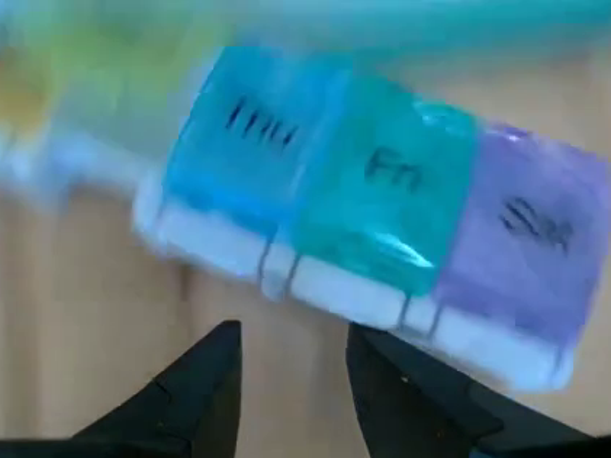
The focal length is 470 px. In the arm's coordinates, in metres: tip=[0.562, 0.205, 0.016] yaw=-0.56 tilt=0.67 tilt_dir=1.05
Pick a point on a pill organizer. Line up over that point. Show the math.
Pill organizer: at (376, 210)
Where the gripper would land: (299, 350)
Offset right in the picture ≈ 0.015 m
Offset up in the picture ≈ 0.025 m
Picture right, in the arm's axes = (cos(yaw), sin(yaw)) = (cos(-0.56), sin(-0.56)) = (0.847, -0.531)
Picture up, in the arm's axes = (-sin(yaw), cos(yaw)) = (0.531, 0.847)
Move = offset right × picture right + offset up × picture up = 0.015 × (0.847, -0.531) + 0.025 × (0.531, 0.847) = (0.026, 0.013) m
Target = tip + move = (0.562, 0.205) + (0.026, 0.013) = (0.588, 0.218) m
Distance to move = √(0.026² + 0.013²) = 0.029 m
Lined up before moving (within 0.02 m)? 0.029 ≥ 0.02, so no
